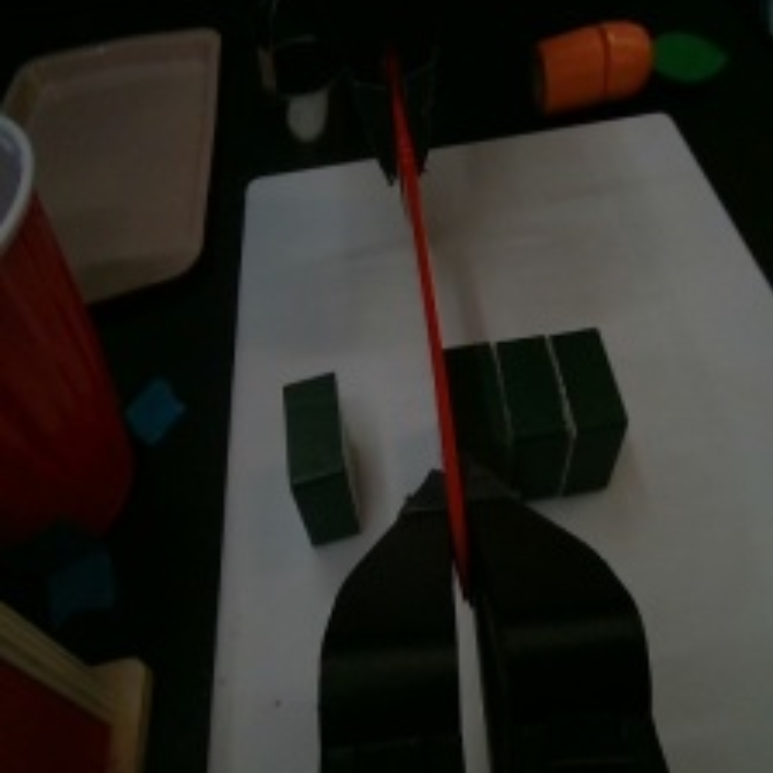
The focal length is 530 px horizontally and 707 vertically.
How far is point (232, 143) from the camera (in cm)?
33.7
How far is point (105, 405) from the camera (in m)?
0.205
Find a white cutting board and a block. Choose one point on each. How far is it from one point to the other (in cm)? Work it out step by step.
White cutting board: at (740, 515), depth ~ 20.6 cm
Block: at (319, 450), depth ~ 18.6 cm
Offset in the image plane ~ 16.0 cm
Depth offset = 20.6 - 18.6 = 2.0 cm
Straight-line distance = sqrt(offset in the image plane**2 + depth offset**2) = sqrt(16.0**2 + 2.0**2) = 16.1 cm
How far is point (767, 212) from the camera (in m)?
0.289
